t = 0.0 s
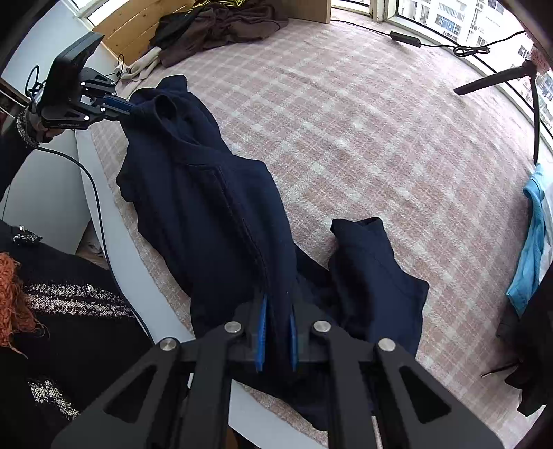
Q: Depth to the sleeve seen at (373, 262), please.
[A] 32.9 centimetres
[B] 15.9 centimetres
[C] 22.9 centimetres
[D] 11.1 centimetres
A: [B] 15.9 centimetres
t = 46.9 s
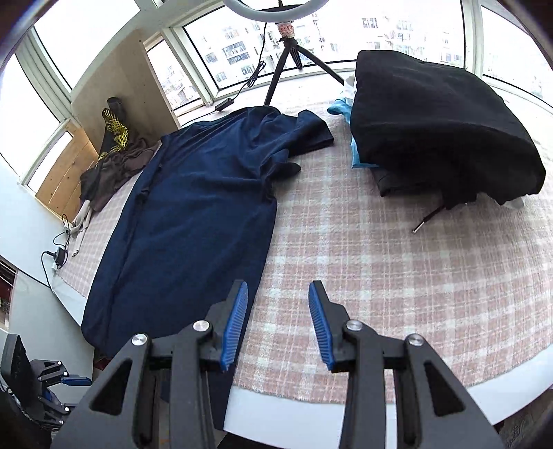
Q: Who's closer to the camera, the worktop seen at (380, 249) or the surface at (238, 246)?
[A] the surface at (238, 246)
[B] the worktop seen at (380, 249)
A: [B] the worktop seen at (380, 249)
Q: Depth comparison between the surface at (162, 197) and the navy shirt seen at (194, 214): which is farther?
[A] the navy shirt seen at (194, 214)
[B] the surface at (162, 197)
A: [B] the surface at (162, 197)
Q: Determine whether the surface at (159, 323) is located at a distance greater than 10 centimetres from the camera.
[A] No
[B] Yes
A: [B] Yes
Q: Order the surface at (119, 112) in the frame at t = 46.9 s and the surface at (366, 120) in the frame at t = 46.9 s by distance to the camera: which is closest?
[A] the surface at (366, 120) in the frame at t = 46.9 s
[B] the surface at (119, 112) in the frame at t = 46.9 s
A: [A] the surface at (366, 120) in the frame at t = 46.9 s
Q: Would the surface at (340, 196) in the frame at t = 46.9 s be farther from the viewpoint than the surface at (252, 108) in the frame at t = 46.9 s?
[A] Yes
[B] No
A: [B] No
